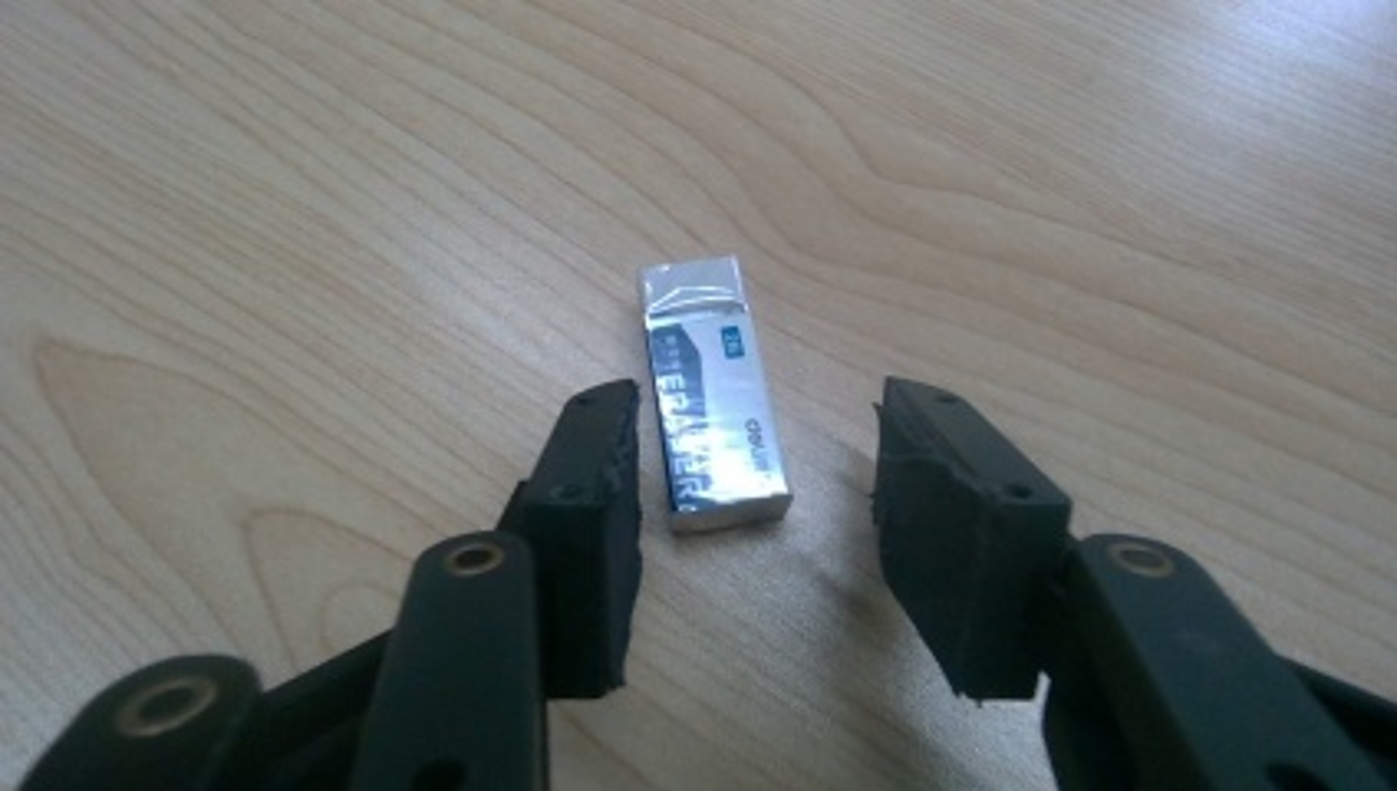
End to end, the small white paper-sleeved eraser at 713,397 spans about 0.04 meters.
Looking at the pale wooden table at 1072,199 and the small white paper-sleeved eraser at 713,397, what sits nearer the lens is the small white paper-sleeved eraser.
